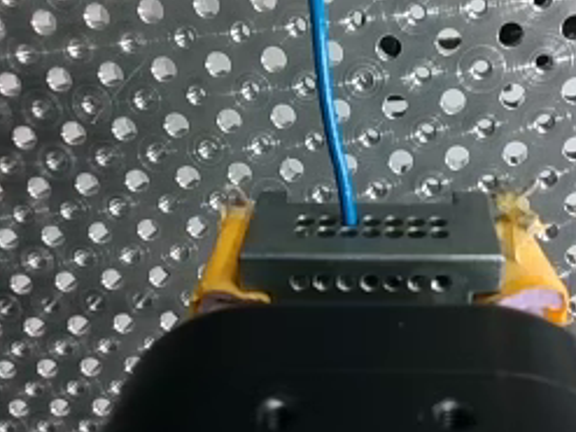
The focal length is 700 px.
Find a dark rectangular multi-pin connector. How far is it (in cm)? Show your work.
Location: (420, 251)
Edges: (243, 248), (500, 248)
Size in pixels = 500 − 243 = 257 px
True size ≈ 4.0 cm
Depth = focal length × true size / size in pixels = 700 × 4.0 / 257 = 10.9 cm
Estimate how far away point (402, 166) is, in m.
0.272
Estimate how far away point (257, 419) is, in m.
0.072
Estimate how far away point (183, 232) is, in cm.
27.1
